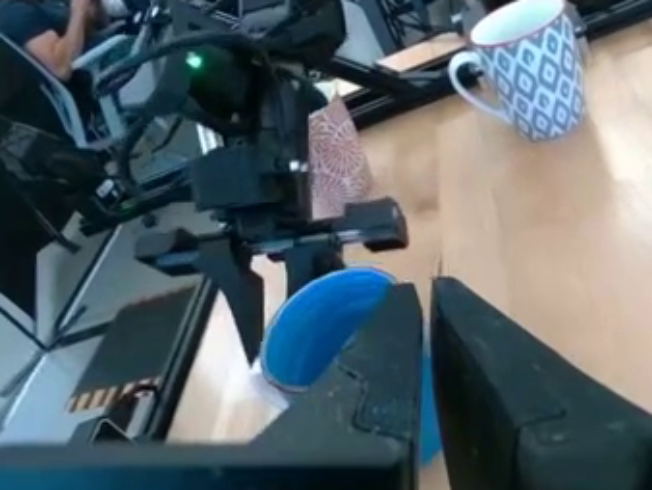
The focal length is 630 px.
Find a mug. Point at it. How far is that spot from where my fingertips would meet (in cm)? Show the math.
Where the fingertips would meet: pixel (416, 318), depth ≈ 10.9 cm
Mug: pixel (523, 39), depth ≈ 50.0 cm
Ahead = object depth - fingertip depth = 50.0 - 10.9 = 39.1 cm
Right of the fingertips ≈ 12.3 cm
Down from the fingertips ≈ -15.4 cm
Straight-line distance = √(ahead² + right² + down²) = √(39.1² + 12.3² + (-15.4)²) = 43.8 cm
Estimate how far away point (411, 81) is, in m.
0.721
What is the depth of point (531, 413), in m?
0.063
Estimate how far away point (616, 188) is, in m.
0.473
